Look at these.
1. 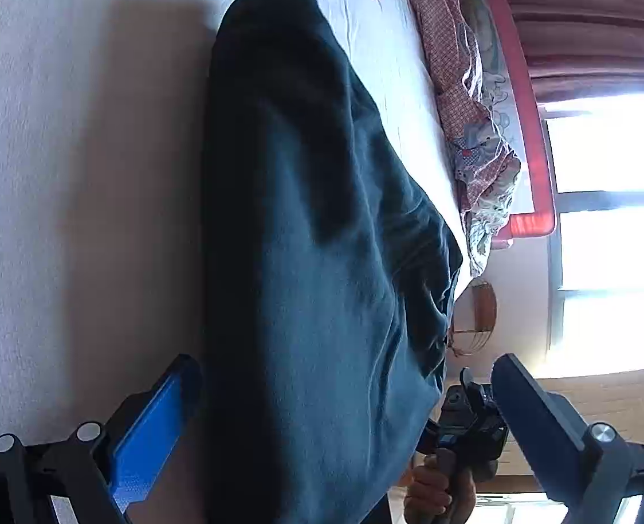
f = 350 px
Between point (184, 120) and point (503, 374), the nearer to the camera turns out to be point (503, 374).
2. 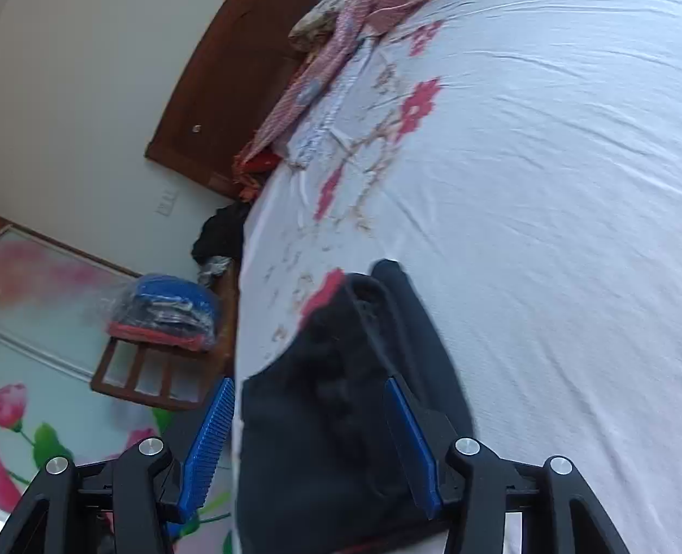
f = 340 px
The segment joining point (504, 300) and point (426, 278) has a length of 9 cm.
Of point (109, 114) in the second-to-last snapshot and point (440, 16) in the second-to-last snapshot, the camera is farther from point (440, 16) in the second-to-last snapshot.
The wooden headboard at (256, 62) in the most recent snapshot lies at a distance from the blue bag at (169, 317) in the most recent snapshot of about 133 cm.
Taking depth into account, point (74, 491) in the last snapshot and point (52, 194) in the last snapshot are 228 cm apart.
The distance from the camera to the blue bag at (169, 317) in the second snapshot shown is 118 cm.
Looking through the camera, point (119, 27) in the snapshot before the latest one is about 10 cm away.
